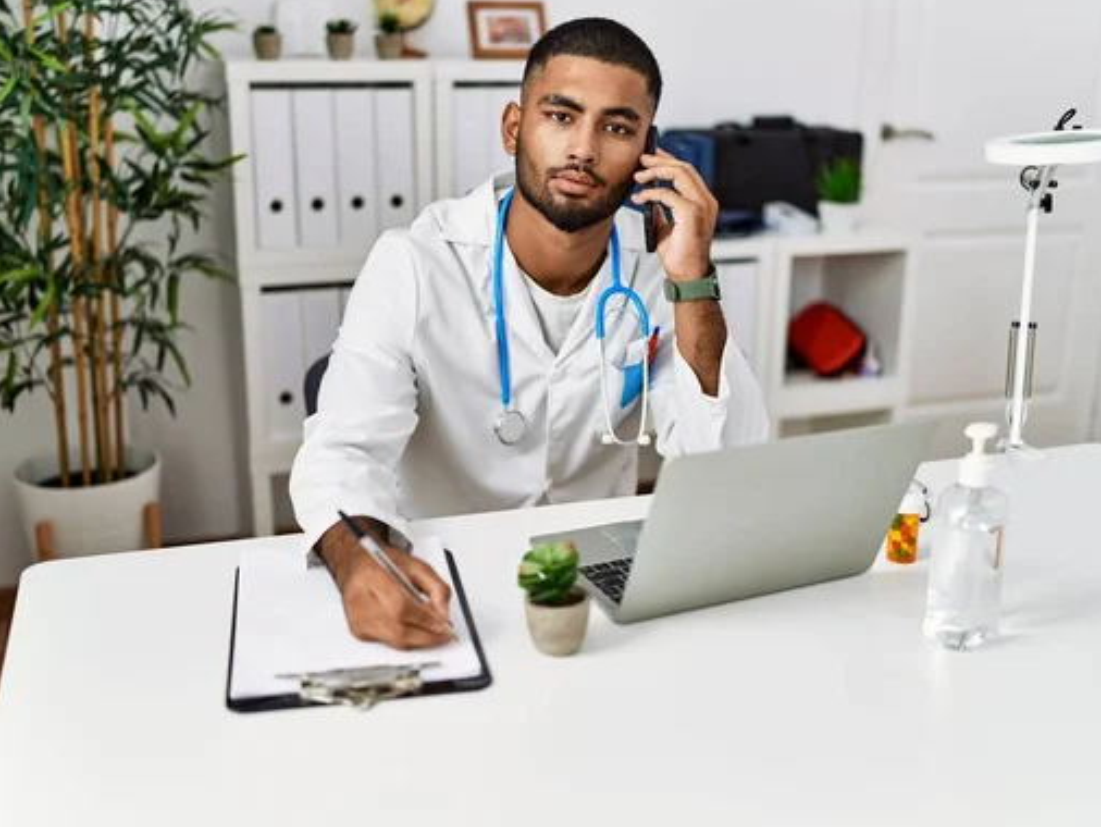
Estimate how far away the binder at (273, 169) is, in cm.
279.5
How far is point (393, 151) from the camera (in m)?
2.87
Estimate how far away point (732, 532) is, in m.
1.25
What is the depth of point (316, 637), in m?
1.12
